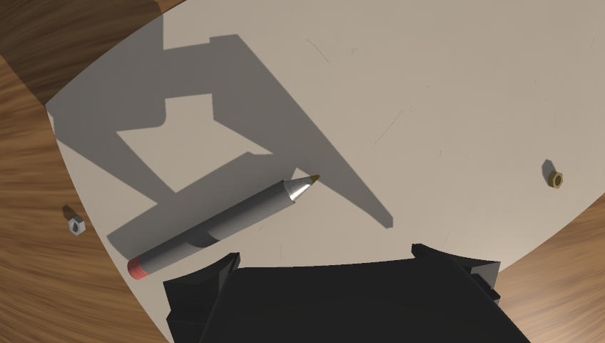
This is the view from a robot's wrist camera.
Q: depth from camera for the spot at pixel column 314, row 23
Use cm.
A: 11.8
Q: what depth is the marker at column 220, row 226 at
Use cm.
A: 12.4
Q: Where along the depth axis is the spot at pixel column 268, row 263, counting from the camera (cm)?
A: 14.0
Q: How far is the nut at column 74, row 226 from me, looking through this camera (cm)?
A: 13.5
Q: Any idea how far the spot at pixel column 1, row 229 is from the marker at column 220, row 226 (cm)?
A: 20.1
